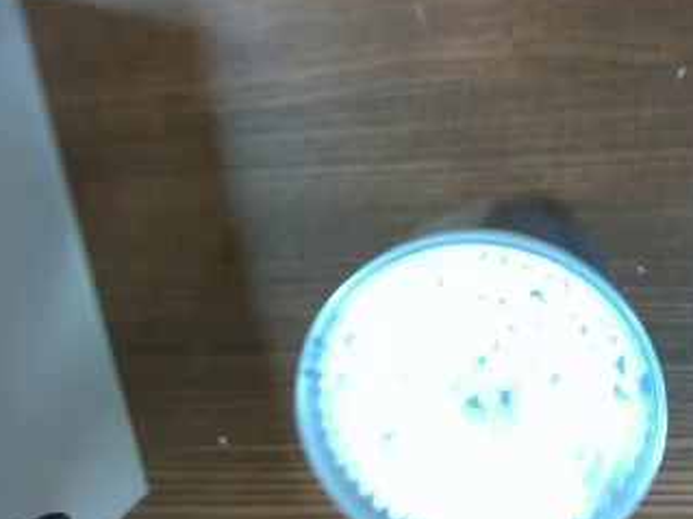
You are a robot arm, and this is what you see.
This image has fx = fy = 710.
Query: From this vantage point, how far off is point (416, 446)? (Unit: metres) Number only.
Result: 0.153
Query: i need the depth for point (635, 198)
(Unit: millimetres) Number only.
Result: 206
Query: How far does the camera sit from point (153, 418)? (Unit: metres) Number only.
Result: 0.272
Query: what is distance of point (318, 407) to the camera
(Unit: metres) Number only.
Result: 0.154
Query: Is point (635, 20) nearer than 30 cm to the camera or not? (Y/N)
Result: Y
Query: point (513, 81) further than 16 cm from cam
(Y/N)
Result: Y
